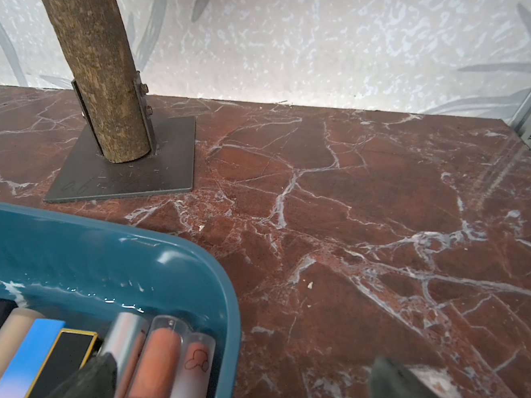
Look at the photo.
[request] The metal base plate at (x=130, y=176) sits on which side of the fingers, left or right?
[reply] left
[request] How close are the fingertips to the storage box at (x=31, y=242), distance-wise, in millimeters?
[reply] 168
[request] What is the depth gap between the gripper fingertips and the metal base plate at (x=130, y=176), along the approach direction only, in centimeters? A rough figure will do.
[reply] 21
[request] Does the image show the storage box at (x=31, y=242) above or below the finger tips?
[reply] above
